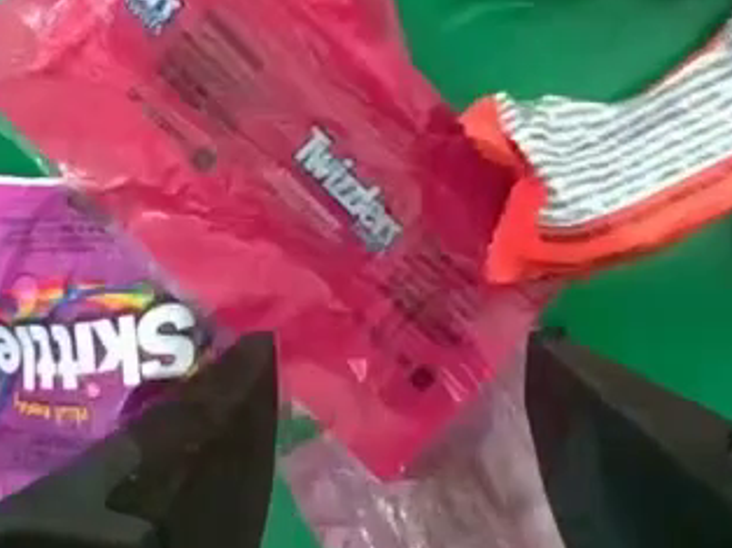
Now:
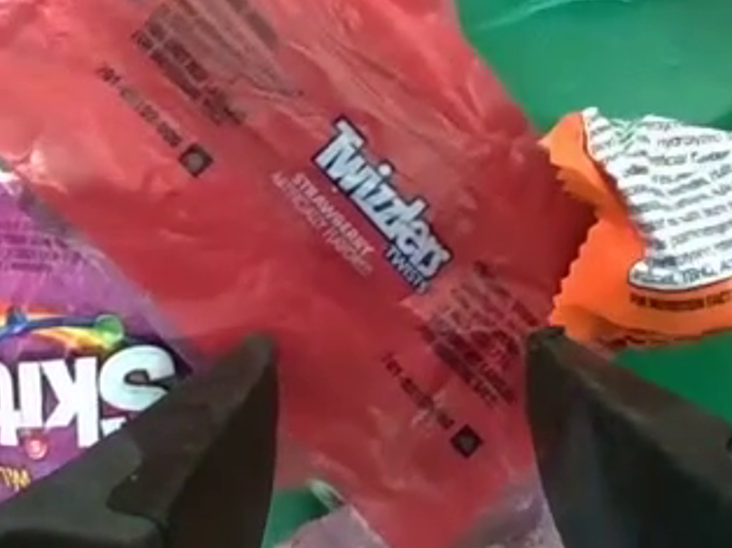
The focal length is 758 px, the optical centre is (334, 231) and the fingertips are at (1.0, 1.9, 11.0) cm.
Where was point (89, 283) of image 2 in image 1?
[126, 258]
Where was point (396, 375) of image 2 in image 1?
[364, 326]
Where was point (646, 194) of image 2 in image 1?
[543, 155]
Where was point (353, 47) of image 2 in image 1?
[321, 71]
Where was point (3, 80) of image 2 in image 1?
[56, 104]
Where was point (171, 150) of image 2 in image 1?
[184, 153]
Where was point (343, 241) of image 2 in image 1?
[318, 219]
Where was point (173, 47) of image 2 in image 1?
[184, 75]
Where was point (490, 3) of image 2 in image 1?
[428, 16]
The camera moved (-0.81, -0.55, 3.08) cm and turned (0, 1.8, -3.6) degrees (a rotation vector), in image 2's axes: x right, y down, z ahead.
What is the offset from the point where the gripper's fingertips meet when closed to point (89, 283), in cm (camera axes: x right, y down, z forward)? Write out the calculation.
Same point in image 1: (126, 258)
Lens distortion: small
Without the rotation = (126, 258) rotated by (0, -1.8, 3.6) degrees = (99, 244)
Disparity in y = 244 - 283 = -39 px
Pixels from centre = 244 - 231 = 13 px
Depth = (focal length * move down - pixels from centre * move ahead) / disparity = (758 * (-0.55) - 13 * 3.08) / (-39) = (-416.9 - 40.04) / (-39) = -456.94 / (-39) = 11.7 cm
Right of the camera = (x - centre x) * depth / focal length = (89 - 334) * 11.7 / 758 = -3.8 cm
Down from the camera = (y - centre y) * depth / focal length = (283 - 231) * 11.7 / 758 = 0.8 cm
Offset = (right, down, depth) - fingertips = (-3.8, 0.8, 11.7) - (1.0, 1.9, 11.0) = (-4.8, -1.1, 0.7) cm
Between the fingers? maybe
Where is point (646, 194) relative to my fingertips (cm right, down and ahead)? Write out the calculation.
Same point in image 1: (543, 155)
Lens distortion: small
Without the rotation = (543, 155) rotated by (0, -1.8, 3.6) degrees = (522, 168)
Disparity in x = 522 - 646 = -124 px
Pixels from centre = 522 - 334 = 188 px
Depth = (focal length * move right - pixels from centre * move ahead) / disparity = (758 * (-0.81) - 188 * 3.08) / (-124) = (-613.98 - 579.04) / (-124) = -1193.02 / (-124) = 9.6 cm
Right of the camera = (x - centre x) * depth / focal length = (646 - 334) * 9.6 / 758 = 4.0 cm
Down from the camera = (y - centre y) * depth / focal length = (194 - 231) * 9.6 / 758 = -0.5 cm
Offset = (right, down, depth) - fingertips = (4.0, -0.5, 9.6) - (1.0, 1.9, 11.0) = (3.0, -2.4, -1.4) cm
Between the fingers? no
